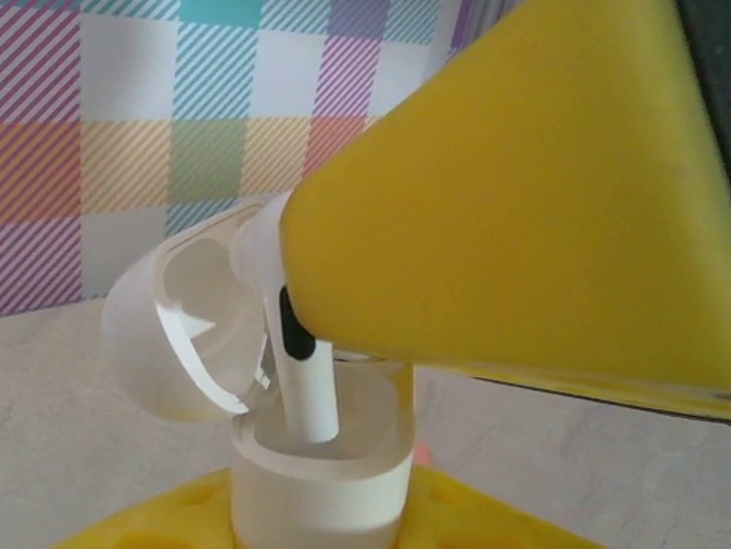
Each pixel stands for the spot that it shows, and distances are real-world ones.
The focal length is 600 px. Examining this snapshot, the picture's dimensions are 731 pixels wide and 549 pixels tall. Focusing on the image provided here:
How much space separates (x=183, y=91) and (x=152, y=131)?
4.7 cm

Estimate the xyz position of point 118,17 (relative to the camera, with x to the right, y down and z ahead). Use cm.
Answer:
(-20.5, -21.4, 48.3)

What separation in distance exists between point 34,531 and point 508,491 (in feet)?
1.067

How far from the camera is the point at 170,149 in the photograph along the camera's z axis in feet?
1.867

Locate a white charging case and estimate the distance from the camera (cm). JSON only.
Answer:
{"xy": [317, 499], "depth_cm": 6.0}

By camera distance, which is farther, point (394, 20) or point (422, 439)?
point (394, 20)

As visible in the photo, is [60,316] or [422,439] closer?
[422,439]

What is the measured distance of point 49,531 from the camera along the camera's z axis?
0.337m

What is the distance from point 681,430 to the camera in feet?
1.923

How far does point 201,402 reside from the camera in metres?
0.059

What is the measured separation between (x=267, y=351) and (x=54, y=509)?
354mm

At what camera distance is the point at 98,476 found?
38.0 cm

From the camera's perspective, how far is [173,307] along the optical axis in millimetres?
60

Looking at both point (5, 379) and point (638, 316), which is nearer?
point (638, 316)

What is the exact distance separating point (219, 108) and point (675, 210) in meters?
0.595

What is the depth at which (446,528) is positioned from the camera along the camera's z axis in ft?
0.227

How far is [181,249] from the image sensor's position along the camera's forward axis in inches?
2.73

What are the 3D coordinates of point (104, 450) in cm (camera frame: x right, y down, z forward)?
(-18.0, 12.2, 40.1)
